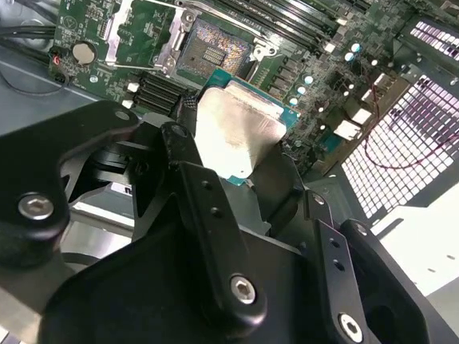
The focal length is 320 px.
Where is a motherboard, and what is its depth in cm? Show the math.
Location: (305, 30)
Edge pixels: (51, 66), (394, 66)
Size in the image = 394 - 51 = 343 px
Physical size ≈ 32.8 cm
Distance = focal length * physical size / size in the image = 320 * 32.8 / 343 = 30.6 cm
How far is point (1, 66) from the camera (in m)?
0.30
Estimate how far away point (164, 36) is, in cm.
29.3
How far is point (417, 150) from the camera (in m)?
0.25
